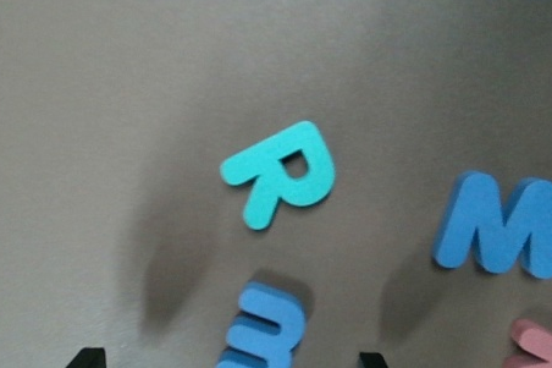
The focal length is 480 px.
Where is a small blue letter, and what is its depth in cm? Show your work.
Location: (259, 163)
Endpoints: (252, 190), (328, 152)
Apparent size = √((328 - 252)² + (190 - 152)²) = 85 px
True size ≈ 2.7 cm
Depth = focal length × true size / apparent size = 480 × 2.7 / 85 = 15.2 cm
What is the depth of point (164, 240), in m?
0.164
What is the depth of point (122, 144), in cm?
16.0
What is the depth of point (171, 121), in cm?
15.7
